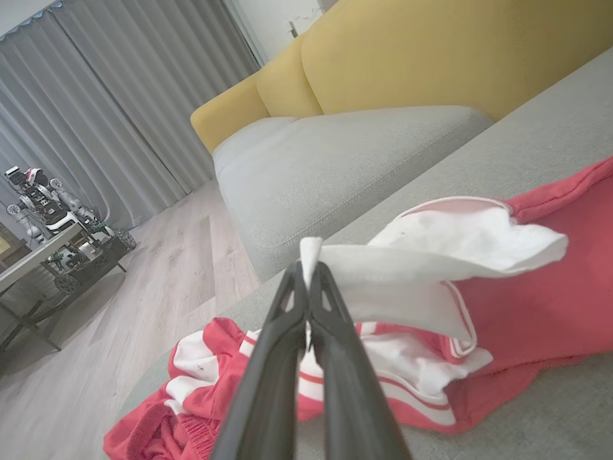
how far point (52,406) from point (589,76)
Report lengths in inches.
Close to 72.4 in.
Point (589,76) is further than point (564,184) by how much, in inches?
Estimated 6.1 in.
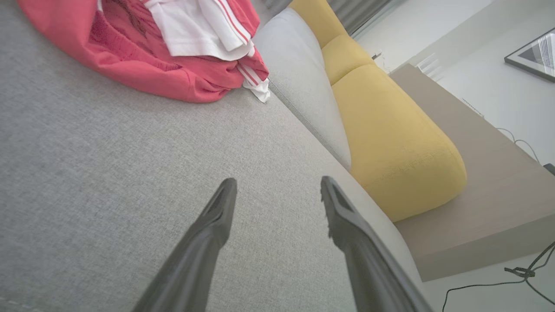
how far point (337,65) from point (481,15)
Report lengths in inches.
Close to 42.0 in.
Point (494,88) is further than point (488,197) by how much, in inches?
Estimated 22.1 in.
